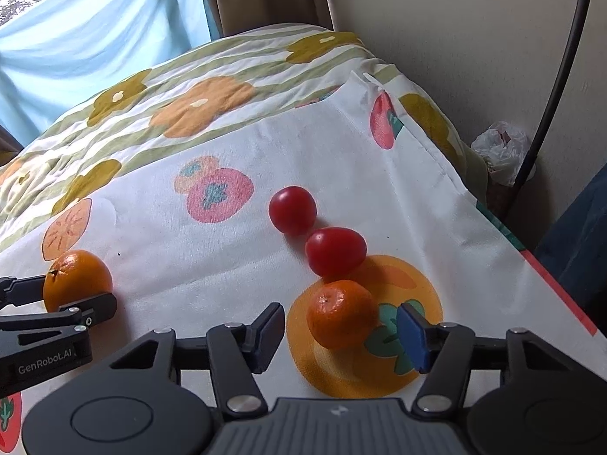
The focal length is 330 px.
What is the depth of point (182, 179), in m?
0.266
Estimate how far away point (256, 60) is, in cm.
83.0
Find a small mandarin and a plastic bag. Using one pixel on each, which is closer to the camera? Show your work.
Small mandarin: pixel (340, 314), depth ≈ 14.4 cm
Plastic bag: pixel (503, 149), depth ≈ 62.8 cm
Comparison: 14.4 < 62.8
Closer: small mandarin
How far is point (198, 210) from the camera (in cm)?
23.9
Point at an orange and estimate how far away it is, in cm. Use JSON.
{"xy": [76, 279], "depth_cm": 16.0}
